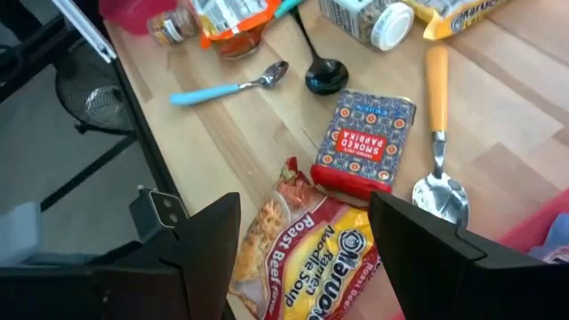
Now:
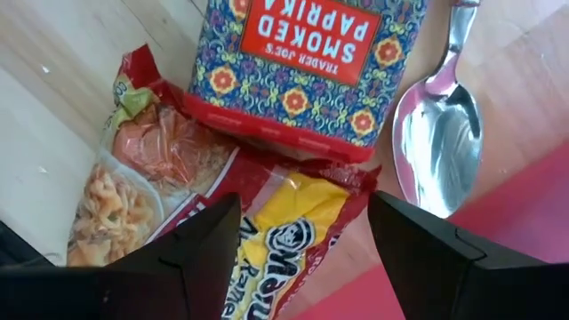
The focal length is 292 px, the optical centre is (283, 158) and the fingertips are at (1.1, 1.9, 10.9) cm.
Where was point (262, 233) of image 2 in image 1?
[336, 233]
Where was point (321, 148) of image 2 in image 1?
[365, 183]
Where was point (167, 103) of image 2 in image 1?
[299, 178]
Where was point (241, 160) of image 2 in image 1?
[328, 200]
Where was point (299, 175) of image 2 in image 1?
[355, 209]
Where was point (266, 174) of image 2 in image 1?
[339, 207]
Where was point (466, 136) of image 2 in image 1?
[457, 200]
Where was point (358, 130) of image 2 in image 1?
[382, 177]
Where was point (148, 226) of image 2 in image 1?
[281, 227]
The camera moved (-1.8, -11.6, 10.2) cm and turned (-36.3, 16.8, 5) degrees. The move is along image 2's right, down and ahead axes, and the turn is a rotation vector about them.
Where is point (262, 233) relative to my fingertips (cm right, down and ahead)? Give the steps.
Same point in image 1: (336, 233)
Lens distortion: small
With the camera's turn undone = (336, 233) rotated by (36.3, -16.8, -5) degrees = (245, 38)
Disparity in y = 38 - 233 = -195 px
Pixels from centre = 38 - 158 = -120 px
Depth = (focal length * move down - pixels from centre * move ahead) / disparity = (292 * (-11.6) - (-120) * 10.2) / (-195) = (-3387.2 - (-1224)) / (-195) = -2163.2 / (-195) = 11.1 cm
Right of the camera = (x - centre x) * depth / focal length = (262 - 283) * 11.1 / 292 = -0.8 cm
Down from the camera = (y - centre y) * depth / focal length = (233 - 158) * 11.1 / 292 = 2.9 cm
Offset = (right, down, depth) - fingertips = (-0.8, 2.9, 11.1) - (1.1, 1.9, 10.9) = (-1.9, 1.0, 0.2) cm
Between the fingers? maybe
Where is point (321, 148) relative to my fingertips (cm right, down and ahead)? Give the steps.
Same point in image 1: (365, 183)
Lens distortion: small
With the camera's turn undone = (365, 183) rotated by (36.3, -16.8, -5) degrees = (274, -23)
Disparity in y = -23 - 148 = -171 px
Pixels from centre = -23 - 158 = -181 px
Depth = (focal length * move down - pixels from centre * move ahead) / disparity = (292 * (-11.6) - (-181) * 10.2) / (-171) = (-3387.2 - (-1846.2)) / (-171) = -1541 / (-171) = 9.0 cm
Right of the camera = (x - centre x) * depth / focal length = (321 - 283) * 9.0 / 292 = 1.2 cm
Down from the camera = (y - centre y) * depth / focal length = (148 - 158) * 9.0 / 292 = -0.3 cm
Offset = (right, down, depth) - fingertips = (1.2, -0.3, 9.0) - (1.1, 1.9, 10.9) = (0.1, -2.2, -1.9) cm
Between the fingers? no
